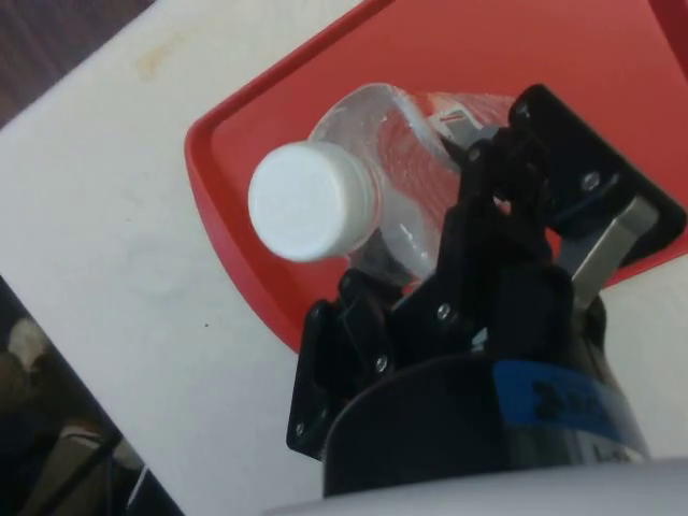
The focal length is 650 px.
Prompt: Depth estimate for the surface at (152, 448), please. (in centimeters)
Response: 66.3 centimeters

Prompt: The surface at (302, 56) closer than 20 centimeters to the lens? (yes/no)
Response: no

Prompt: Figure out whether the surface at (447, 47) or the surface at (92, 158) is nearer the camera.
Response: the surface at (447, 47)

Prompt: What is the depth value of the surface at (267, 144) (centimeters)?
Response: 50.9 centimeters

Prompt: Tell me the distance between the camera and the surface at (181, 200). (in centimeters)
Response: 55.0 centimeters

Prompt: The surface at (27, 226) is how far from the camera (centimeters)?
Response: 60.0 centimeters

